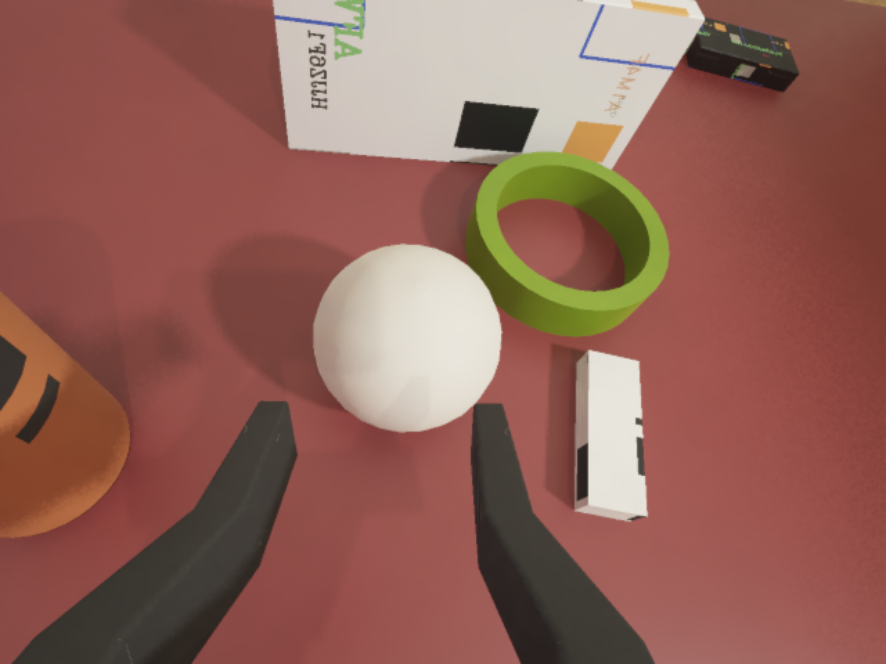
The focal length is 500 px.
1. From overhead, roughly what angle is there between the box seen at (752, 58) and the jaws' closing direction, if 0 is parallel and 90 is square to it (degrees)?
7 degrees
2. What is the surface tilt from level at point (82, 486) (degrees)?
90 degrees
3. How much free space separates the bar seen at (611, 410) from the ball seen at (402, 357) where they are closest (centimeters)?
5 centimeters
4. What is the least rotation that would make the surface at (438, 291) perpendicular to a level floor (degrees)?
81 degrees
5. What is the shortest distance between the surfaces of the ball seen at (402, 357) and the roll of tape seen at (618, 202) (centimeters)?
3 centimeters
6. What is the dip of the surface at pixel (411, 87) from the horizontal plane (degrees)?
90 degrees
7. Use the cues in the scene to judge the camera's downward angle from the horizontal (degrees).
60 degrees
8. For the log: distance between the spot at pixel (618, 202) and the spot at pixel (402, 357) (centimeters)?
17 centimeters
